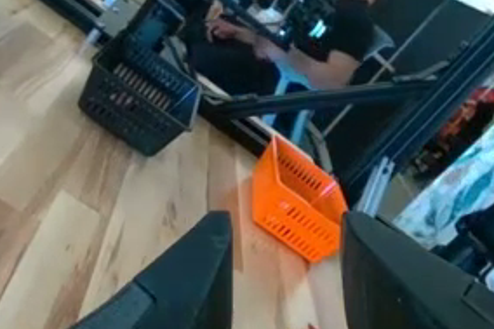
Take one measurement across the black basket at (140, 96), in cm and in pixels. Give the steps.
True size ~ 10.6 cm
Edges: (92, 65), (187, 129)
Size in the image = sqrt((187 - 92)**2 + (129 - 65)**2) = 115 px
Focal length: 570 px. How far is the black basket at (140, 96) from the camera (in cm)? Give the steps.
Distance = focal length * true size / size in the image = 570 * 10.6 / 115 = 52.5 cm
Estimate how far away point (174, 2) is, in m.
0.702
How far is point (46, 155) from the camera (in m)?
0.444
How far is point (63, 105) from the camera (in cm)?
53.0
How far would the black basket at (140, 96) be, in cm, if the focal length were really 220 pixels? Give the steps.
Distance = focal length * true size / size in the image = 220 * 10.6 / 115 = 20.3 cm
